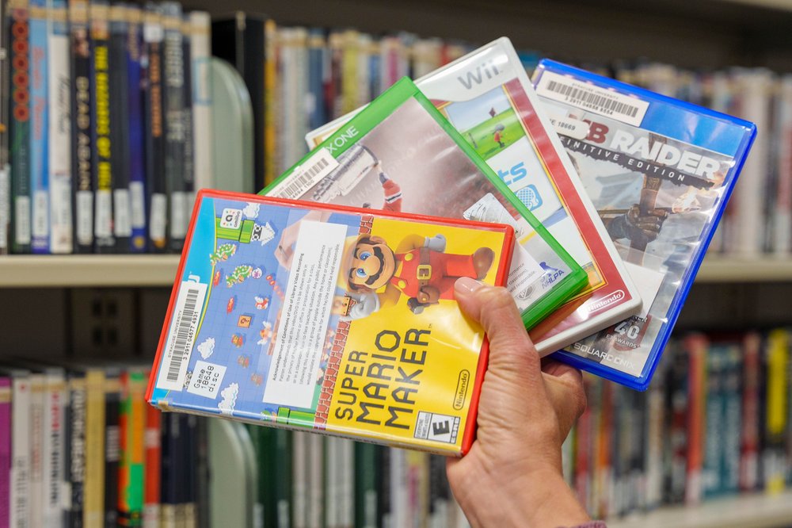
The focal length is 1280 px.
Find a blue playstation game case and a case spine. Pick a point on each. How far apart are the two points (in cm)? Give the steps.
Blue playstation game case: pixel (644, 200), depth ~ 81.3 cm
Case spine: pixel (135, 132), depth ~ 91.7 cm
Difference in the image plane ~ 34.9 cm
Depth difference = 91.7 - 81.3 = 10.4 cm
Total distance = sqrt(difference in the image plane**2 + depth difference**2) = sqrt(34.9**2 + 10.4**2) = 36.4 cm
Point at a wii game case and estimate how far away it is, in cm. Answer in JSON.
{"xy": [327, 319], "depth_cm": 74.8}
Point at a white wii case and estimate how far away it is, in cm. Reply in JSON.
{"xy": [538, 163], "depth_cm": 80.9}
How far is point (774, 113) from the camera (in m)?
1.18
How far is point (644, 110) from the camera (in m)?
0.84
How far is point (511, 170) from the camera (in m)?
0.81
